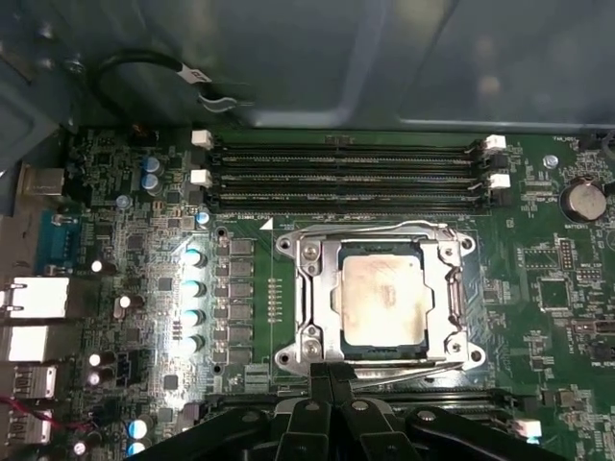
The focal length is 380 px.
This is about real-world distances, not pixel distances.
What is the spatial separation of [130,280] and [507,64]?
195 mm

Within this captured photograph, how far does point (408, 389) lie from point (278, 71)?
0.158 metres

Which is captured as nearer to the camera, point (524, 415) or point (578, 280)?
point (524, 415)

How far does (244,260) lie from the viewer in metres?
0.188

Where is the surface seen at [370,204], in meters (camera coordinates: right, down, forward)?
(0.034, -0.016, 0.197)

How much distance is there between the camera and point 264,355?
0.599ft

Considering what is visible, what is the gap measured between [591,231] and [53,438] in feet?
0.915

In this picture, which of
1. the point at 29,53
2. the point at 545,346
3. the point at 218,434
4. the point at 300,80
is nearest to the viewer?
the point at 218,434

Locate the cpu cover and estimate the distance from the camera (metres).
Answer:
(447, 289), 0.187 metres

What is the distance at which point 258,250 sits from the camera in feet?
0.629

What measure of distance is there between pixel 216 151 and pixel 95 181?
0.214 ft

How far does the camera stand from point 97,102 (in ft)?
0.560

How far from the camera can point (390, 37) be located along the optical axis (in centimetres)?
14.0

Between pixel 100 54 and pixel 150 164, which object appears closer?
pixel 100 54

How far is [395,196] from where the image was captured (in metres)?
0.199

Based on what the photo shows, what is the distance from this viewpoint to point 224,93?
0.180 metres

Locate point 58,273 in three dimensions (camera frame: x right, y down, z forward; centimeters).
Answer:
(-11.8, 1.8, 18.1)

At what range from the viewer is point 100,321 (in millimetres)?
182
